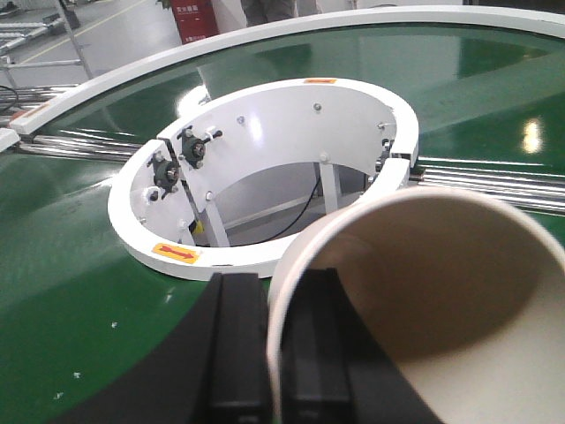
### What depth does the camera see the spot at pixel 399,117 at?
Maybe 84.3 centimeters.

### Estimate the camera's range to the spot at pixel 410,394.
It's 7.5 centimeters away.

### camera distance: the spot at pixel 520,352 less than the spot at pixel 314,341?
no

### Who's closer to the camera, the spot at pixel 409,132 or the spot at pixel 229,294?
It's the spot at pixel 229,294.

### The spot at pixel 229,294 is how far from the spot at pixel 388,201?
My estimate is 4.7 centimeters.

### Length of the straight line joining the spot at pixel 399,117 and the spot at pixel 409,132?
That's roughly 5.7 centimeters.

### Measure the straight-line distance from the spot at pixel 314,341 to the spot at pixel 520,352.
About 7.0 centimeters.

